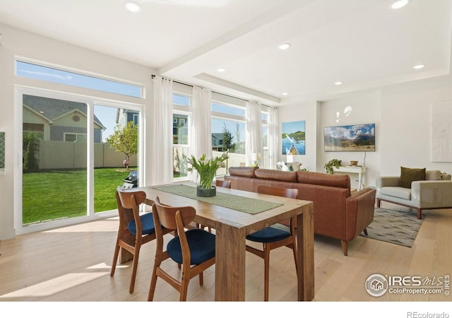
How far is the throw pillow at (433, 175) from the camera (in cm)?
417.6
